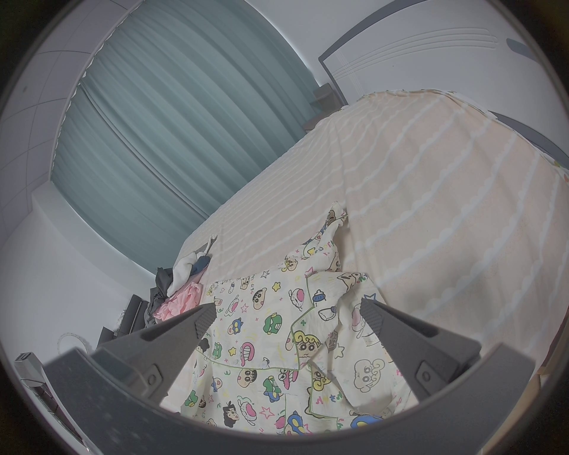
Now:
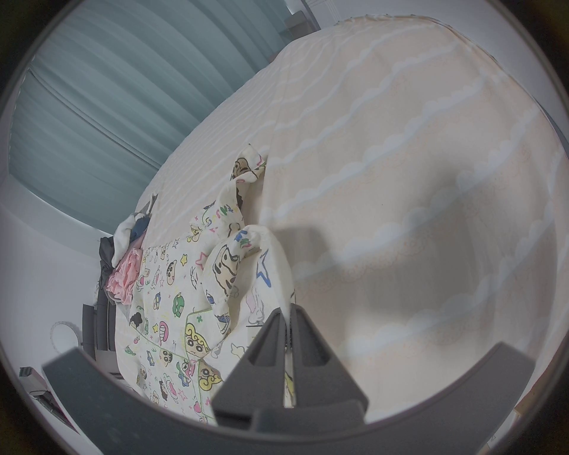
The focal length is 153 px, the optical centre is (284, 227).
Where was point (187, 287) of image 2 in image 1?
[286, 306]
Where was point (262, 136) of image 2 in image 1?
[334, 196]
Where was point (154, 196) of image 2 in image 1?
[212, 239]
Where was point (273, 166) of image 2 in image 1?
[355, 216]
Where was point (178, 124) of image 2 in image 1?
[227, 180]
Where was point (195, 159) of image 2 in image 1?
[262, 211]
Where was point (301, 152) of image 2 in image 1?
[372, 206]
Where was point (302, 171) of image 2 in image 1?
[376, 218]
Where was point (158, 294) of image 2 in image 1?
[238, 320]
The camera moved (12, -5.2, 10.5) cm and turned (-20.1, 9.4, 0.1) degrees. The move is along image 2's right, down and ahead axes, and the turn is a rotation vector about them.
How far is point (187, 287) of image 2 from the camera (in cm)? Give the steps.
Same point in image 1: (286, 306)
Lens distortion: too large to triangulate
Depth by eye ~ 22.8 cm
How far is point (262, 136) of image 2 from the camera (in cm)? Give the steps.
Same point in image 1: (334, 196)
Lens distortion: too large to triangulate
Depth by eye ~ 27.9 cm
